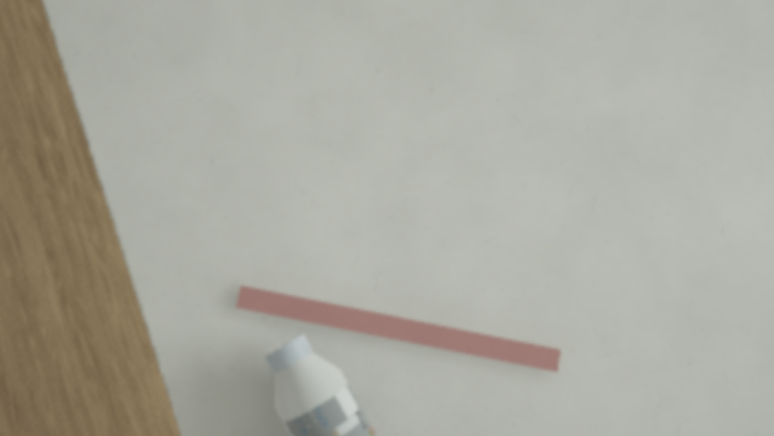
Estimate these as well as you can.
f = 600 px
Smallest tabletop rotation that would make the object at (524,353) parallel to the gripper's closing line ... 10 deg
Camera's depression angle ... 77 deg
